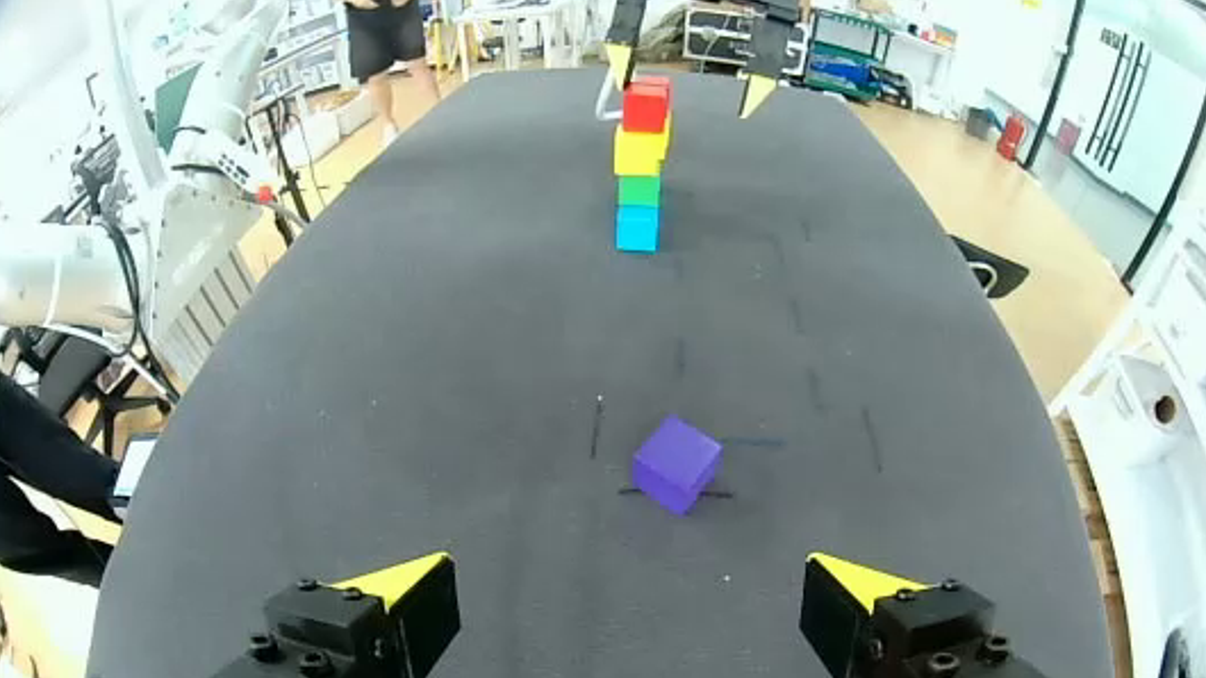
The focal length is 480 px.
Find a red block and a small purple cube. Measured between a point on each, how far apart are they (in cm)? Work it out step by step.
Red block: at (649, 92), depth ≈ 28.8 cm
Small purple cube: at (674, 460), depth ≈ 21.3 cm
Difference in the image plane ≈ 24.1 cm
Depth difference = 28.8 − 21.3 = 7.5 cm
Total distance = √(difference in the image plane² + depth difference²) = √(24.1² + 7.5²) = 25.2 cm
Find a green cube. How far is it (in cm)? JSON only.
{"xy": [640, 192], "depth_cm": 32.9}
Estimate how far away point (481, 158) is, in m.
0.471
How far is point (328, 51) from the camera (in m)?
2.887
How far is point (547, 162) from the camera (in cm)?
45.7
